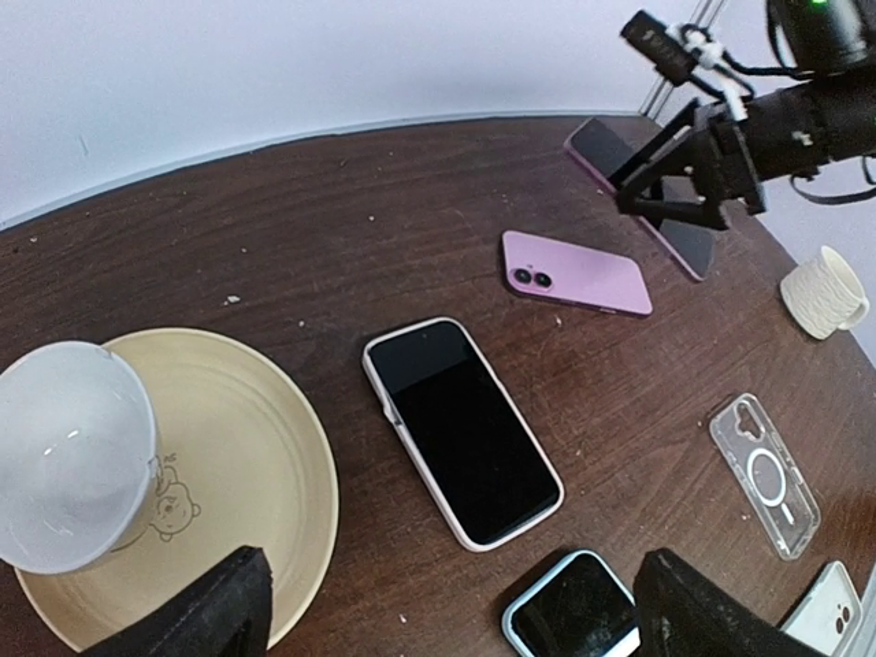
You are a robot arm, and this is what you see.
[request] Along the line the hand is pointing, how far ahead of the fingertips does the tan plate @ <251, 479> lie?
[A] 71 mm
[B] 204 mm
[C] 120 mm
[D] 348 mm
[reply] [C]
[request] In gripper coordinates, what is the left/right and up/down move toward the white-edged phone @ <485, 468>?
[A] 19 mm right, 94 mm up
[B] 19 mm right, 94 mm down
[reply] [B]
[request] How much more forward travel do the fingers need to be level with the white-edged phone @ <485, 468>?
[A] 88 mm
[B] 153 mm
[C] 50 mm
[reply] [B]
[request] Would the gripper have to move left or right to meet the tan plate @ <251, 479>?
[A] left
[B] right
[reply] [A]
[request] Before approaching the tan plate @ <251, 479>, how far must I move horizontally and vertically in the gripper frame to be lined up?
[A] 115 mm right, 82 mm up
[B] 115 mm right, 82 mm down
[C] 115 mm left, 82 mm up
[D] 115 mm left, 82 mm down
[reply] [D]
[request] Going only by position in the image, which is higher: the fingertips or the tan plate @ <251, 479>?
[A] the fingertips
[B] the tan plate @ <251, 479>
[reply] [B]
